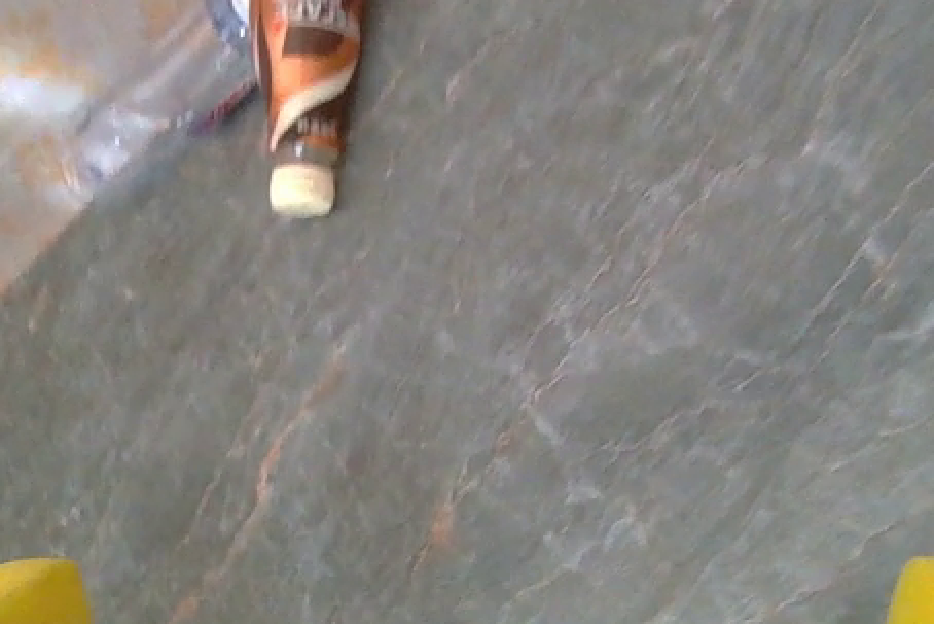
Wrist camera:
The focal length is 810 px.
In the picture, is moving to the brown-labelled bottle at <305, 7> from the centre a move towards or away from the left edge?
Towards
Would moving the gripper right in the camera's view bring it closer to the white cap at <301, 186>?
No
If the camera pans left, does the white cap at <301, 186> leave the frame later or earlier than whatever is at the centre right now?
Later
